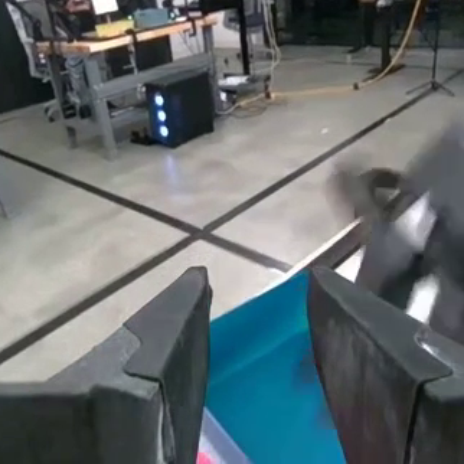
Question: up/down in my cam frame to face the blue tray located at (265, 401)
Tell me briefly.
Answer: It's down.

Question: Looking at the gripper, is the blue tray located at (265, 401) off to its left or its right? Tell me briefly.
Answer: Going by the photo, right.

Question: the depth at the blue tray located at (265, 401), in cm? Tell me briefly.
Answer: The depth is 43.1 cm.

